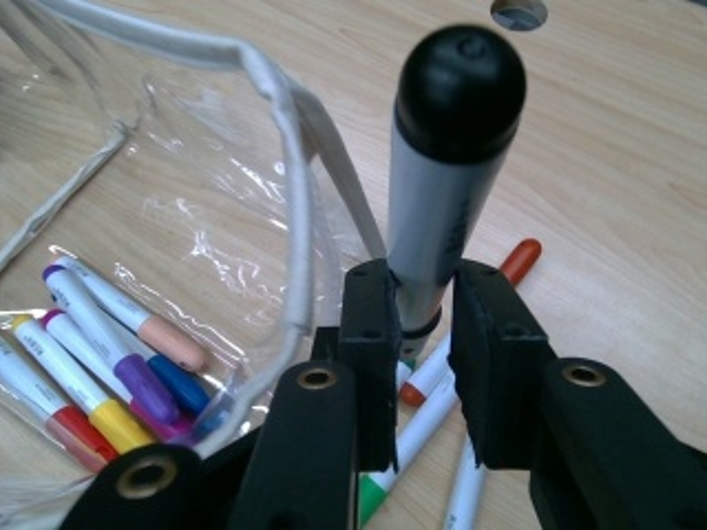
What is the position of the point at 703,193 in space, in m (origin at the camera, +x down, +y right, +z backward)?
(-0.051, 0.250, -0.328)

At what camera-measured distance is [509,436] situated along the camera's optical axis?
0.076m

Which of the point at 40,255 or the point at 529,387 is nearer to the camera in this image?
the point at 529,387

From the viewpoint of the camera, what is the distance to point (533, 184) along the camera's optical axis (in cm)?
34.1

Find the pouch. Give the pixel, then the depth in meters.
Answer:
[186, 188], 0.363 meters

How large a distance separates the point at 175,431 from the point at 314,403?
24.2 centimetres

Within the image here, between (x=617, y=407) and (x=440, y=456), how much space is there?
0.234 meters

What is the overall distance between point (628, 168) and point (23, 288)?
0.437 meters

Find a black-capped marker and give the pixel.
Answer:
[442,188]

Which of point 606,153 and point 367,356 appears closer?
point 367,356

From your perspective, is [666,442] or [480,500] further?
[480,500]

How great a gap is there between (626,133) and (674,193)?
5.9 cm

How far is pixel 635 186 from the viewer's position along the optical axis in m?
0.334

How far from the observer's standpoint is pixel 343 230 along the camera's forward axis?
339mm

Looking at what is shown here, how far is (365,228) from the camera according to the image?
25.6 cm

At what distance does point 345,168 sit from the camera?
7.85 inches

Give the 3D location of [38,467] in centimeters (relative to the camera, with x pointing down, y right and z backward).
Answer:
(11.9, -18.5, -29.0)

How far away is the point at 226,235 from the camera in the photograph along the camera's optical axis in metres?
0.344

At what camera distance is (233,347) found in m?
0.311
